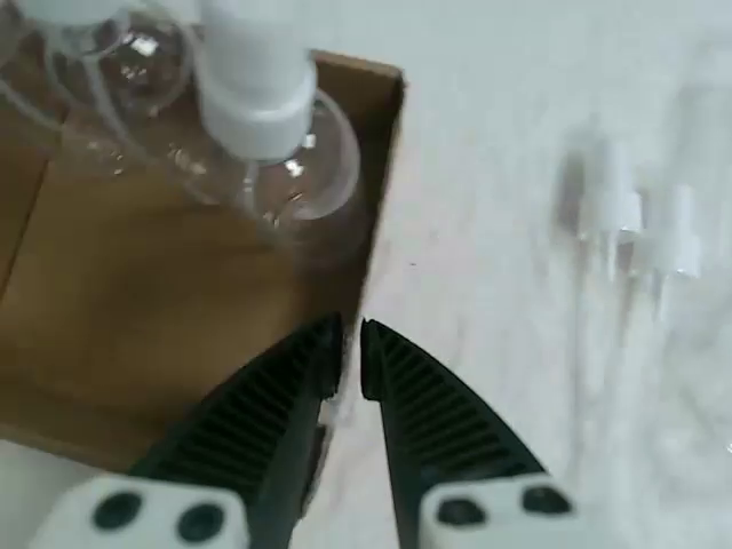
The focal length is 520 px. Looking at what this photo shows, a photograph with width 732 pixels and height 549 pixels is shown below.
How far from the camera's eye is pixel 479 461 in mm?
89

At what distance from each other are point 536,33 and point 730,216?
0.113 m

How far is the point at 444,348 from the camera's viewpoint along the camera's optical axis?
215mm

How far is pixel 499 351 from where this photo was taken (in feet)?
0.700

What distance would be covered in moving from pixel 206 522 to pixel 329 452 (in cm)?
14.3

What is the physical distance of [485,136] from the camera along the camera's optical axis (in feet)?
0.748

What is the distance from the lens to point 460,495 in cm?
7.8

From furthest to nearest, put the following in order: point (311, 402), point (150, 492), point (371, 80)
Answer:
point (371, 80)
point (311, 402)
point (150, 492)

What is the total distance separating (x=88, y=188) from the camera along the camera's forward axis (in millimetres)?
234

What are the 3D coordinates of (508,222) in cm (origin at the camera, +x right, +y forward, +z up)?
(6.3, 22.1, 2.0)

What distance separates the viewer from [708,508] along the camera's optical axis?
199 millimetres

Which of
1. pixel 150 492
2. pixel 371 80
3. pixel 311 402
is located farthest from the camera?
pixel 371 80

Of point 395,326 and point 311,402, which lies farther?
point 395,326

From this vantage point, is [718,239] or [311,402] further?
[718,239]

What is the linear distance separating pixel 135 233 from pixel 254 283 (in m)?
0.058

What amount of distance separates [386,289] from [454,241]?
0.117 feet

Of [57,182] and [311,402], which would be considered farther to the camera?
[57,182]

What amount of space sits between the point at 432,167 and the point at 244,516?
0.179 metres

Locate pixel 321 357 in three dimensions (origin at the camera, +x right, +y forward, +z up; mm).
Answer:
(-9, 123, -21)

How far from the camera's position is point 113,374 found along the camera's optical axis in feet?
0.721

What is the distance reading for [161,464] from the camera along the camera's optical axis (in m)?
0.086

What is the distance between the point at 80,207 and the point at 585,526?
0.232 m

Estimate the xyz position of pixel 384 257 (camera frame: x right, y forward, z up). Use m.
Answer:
(0.011, 0.222, 0.004)
